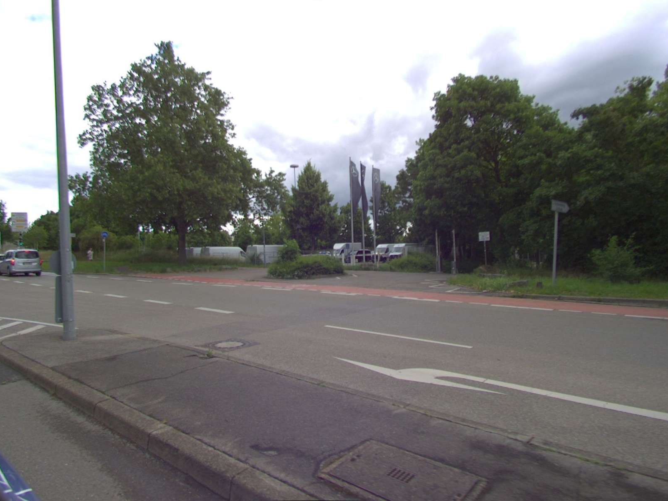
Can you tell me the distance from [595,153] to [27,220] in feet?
177

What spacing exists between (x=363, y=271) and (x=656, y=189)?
16.4 metres

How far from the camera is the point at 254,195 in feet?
115

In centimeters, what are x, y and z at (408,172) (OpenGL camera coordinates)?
(793, 818, -4498)

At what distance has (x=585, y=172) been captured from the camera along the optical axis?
20813mm

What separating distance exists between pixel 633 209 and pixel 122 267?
3893 cm

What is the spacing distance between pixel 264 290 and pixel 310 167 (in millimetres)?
29009

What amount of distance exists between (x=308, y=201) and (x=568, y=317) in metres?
35.3

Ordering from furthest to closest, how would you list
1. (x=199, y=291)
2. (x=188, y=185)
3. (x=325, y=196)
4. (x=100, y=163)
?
(x=325, y=196), (x=100, y=163), (x=188, y=185), (x=199, y=291)

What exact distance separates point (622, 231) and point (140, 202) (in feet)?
91.7

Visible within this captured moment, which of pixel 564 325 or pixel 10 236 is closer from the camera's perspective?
pixel 564 325

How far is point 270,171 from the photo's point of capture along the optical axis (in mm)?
36339

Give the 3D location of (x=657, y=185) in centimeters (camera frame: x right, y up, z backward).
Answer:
(1356, 263, -1797)

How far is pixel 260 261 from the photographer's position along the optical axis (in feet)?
137

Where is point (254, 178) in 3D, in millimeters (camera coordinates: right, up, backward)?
(-6594, 5750, -33991)

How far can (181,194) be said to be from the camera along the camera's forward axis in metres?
27.8

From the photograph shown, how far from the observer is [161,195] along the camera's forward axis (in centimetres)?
2784

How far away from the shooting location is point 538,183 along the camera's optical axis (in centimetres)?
2238

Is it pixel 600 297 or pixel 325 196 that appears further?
pixel 325 196

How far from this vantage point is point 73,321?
960cm

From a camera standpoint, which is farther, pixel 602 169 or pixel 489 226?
pixel 489 226

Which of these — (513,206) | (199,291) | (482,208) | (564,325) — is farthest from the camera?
(482,208)

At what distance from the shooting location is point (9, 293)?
17397mm
